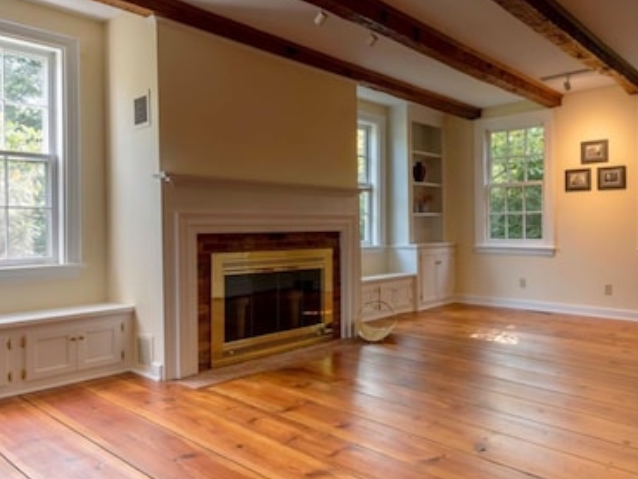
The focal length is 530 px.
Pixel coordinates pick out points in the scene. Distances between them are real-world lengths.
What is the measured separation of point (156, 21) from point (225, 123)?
767 millimetres

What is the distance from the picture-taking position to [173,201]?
3826 millimetres

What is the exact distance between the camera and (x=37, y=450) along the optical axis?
2.74m

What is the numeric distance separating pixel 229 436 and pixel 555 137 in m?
4.87

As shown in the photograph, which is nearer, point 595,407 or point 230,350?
point 595,407

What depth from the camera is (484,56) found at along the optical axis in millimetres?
4515

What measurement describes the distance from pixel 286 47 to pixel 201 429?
2922 millimetres

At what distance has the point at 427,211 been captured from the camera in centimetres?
672

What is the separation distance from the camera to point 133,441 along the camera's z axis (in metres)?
2.76

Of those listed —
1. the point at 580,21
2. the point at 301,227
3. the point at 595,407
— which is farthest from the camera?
the point at 301,227

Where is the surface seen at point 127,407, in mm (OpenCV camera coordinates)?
(-1077, 973, 3297)

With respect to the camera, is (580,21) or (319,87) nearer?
(580,21)

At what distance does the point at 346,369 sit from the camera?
3.88 m

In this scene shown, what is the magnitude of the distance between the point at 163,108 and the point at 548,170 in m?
4.18

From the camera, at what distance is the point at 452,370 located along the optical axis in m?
3.68

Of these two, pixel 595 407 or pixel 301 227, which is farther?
pixel 301 227

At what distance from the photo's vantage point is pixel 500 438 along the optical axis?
247 cm

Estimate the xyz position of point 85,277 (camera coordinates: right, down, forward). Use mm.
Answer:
(-1683, 287, 4303)

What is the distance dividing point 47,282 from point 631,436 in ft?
12.8

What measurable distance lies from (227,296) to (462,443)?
2.24m

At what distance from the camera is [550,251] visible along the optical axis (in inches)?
228

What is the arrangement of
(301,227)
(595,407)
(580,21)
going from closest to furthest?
(595,407)
(580,21)
(301,227)

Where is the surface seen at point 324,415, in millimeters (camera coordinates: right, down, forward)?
(44, 971, 2942)
